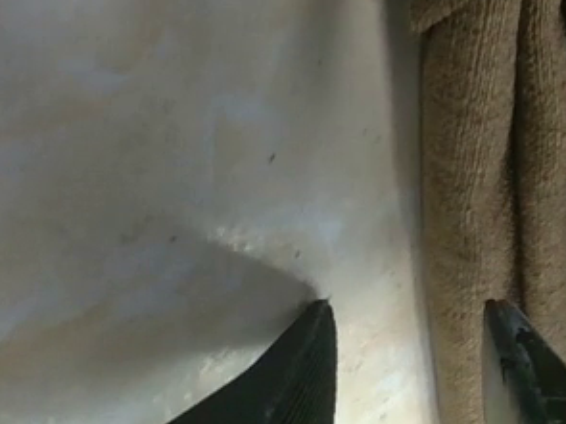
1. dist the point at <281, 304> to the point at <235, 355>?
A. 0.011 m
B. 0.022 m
A
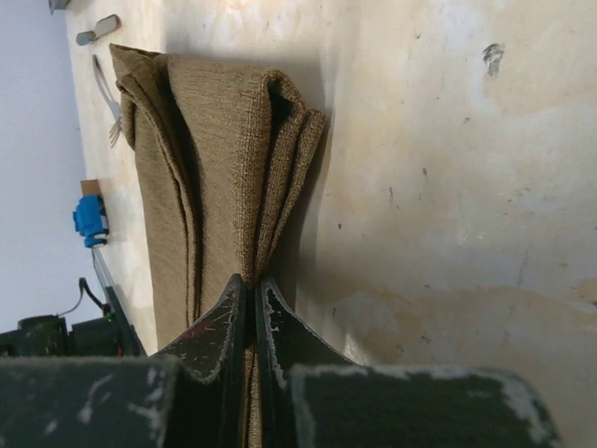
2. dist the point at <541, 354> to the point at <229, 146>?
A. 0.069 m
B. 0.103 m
B
